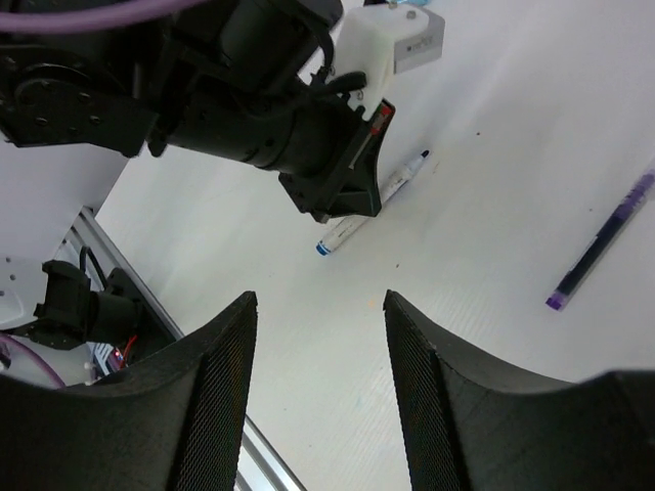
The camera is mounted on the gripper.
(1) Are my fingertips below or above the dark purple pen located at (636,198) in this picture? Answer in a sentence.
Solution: In the picture, the fingertips are below the dark purple pen located at (636,198).
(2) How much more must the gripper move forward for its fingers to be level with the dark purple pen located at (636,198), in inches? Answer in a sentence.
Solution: Depth-wise, along the approach, the dark purple pen located at (636,198) lies in front of the fingers by 4.7 inches.
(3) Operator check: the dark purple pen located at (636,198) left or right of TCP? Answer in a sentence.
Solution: Relative to my fingers, the dark purple pen located at (636,198) is on my right.
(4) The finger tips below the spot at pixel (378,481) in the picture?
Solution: No.
